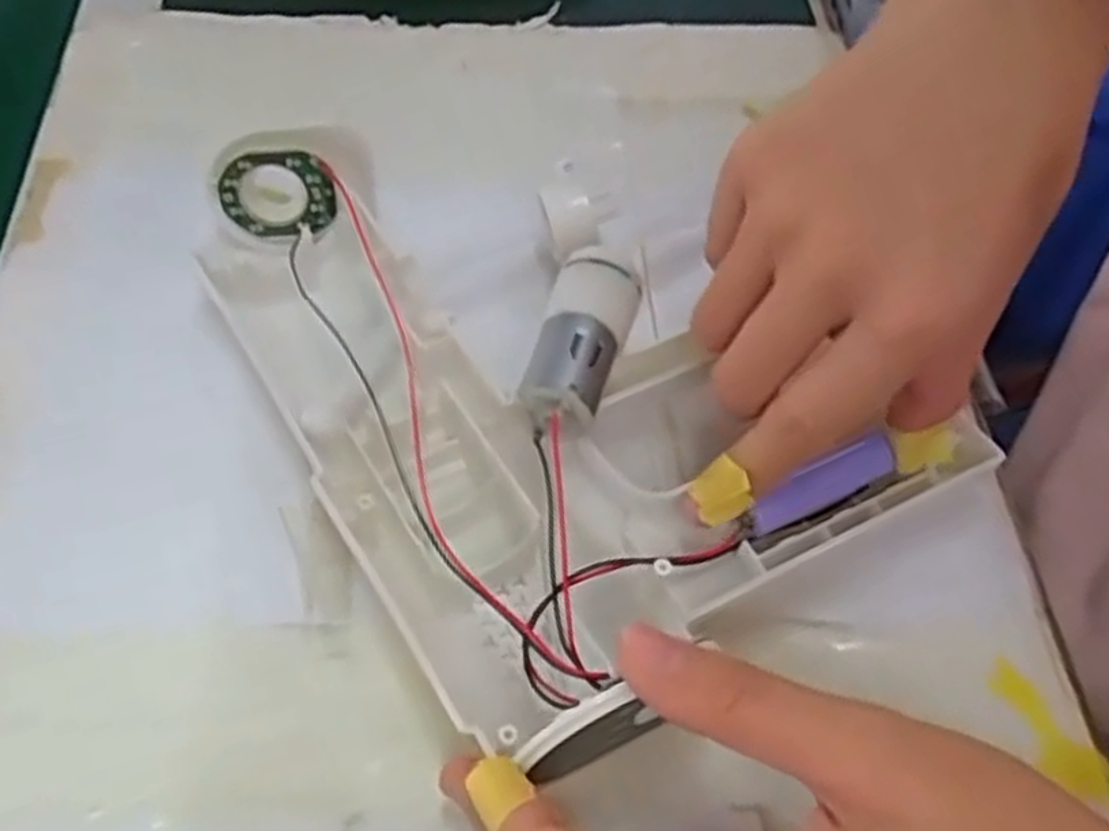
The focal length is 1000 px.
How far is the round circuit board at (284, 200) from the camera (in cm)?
35.1
